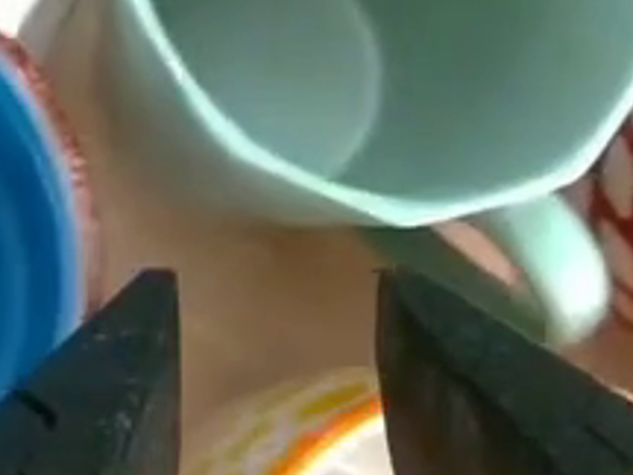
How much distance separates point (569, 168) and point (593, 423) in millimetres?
74

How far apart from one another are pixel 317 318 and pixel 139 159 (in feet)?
0.187

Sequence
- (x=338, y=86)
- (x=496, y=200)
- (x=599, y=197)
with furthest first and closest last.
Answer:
(x=338, y=86), (x=599, y=197), (x=496, y=200)

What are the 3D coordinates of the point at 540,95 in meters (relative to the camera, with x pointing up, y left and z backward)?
(0.024, -0.037, -0.161)

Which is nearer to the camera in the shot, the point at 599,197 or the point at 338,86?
the point at 599,197

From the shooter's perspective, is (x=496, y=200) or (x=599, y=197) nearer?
(x=496, y=200)

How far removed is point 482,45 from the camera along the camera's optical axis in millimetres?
185

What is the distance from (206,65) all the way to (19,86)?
11.6cm

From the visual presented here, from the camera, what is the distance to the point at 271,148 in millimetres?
228

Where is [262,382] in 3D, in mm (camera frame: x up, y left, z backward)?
(-33, 13, -226)

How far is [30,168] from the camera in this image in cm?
11.7

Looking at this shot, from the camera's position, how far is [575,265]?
0.524 feet

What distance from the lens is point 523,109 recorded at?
0.535 ft

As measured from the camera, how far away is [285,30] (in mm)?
229

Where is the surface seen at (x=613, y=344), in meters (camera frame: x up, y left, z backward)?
(-0.025, -0.071, -0.244)

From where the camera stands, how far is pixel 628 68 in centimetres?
14.8

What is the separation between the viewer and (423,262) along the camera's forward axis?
19.5 centimetres

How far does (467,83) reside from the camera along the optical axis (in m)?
0.190

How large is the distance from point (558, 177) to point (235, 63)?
0.107m

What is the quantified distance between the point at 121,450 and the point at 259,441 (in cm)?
6.7

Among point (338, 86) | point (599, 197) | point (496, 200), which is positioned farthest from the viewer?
point (338, 86)
